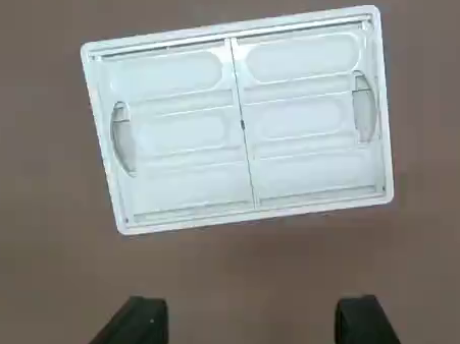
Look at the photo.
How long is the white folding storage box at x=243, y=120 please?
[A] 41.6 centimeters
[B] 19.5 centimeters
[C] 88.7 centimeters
A
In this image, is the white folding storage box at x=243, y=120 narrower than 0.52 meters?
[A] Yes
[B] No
A
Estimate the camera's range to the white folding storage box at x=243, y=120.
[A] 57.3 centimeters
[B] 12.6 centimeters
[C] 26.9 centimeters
A
